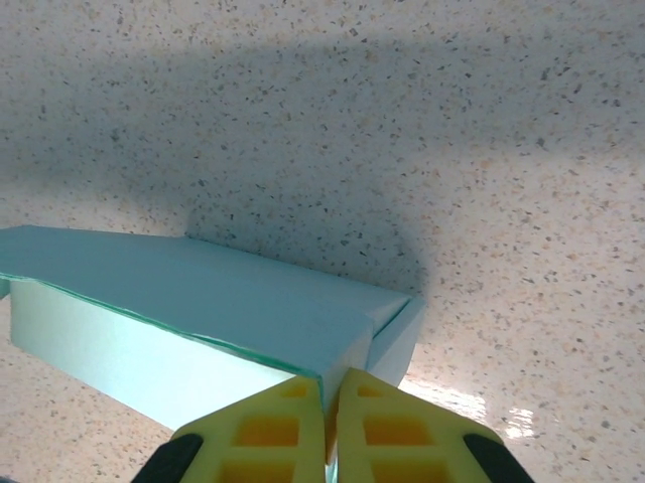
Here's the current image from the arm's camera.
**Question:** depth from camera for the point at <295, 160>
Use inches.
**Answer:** 8.9

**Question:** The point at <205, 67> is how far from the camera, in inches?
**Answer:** 9.3

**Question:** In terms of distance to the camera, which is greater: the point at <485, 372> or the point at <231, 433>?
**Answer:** point at <485, 372>

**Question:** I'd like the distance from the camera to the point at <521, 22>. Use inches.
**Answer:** 7.4

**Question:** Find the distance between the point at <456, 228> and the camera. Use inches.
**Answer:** 8.1

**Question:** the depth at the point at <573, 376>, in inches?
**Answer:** 7.7

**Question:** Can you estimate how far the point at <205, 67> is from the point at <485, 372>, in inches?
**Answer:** 9.3

